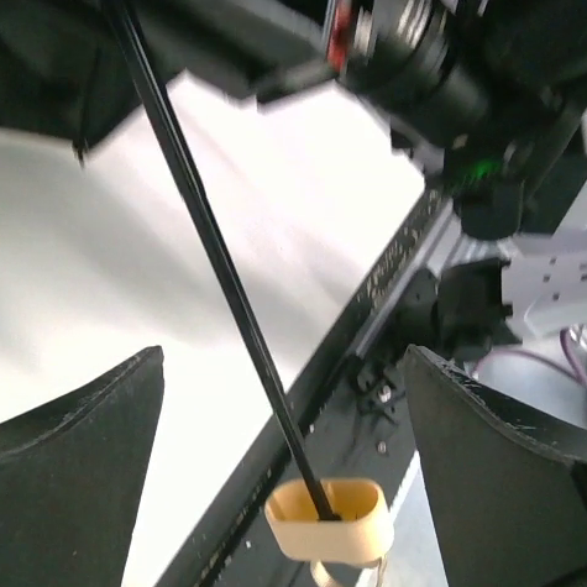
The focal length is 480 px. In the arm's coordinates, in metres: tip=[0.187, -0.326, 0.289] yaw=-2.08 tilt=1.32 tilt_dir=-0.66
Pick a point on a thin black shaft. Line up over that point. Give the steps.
Thin black shaft: at (177, 148)
Where the gripper would land: (110, 445)
Gap right in the picture ≈ -0.041 m (measured in the arm's xy plane; from this camera angle, the point appears right of the landing spot)
Gap up in the picture ≈ 0.056 m
Picture right, in the arm's axes = (cos(yaw), sin(yaw)) = (cos(-2.08), sin(-2.08)) = (-0.487, -0.873)
Picture up, in the arm's axes = (-sin(yaw), cos(yaw)) = (0.873, -0.487)
Move = gap right × picture right + gap up × picture up = -0.041 × (-0.487, -0.873) + 0.056 × (0.873, -0.487) = (0.069, 0.009) m
Goal = tip + move = (0.187, -0.326) + (0.069, 0.009) = (0.256, -0.317) m
Distance to move = √(0.069² + 0.009²) = 0.070 m
Lined up before moving (within 0.02 m)? 0.070 ≥ 0.02, so no
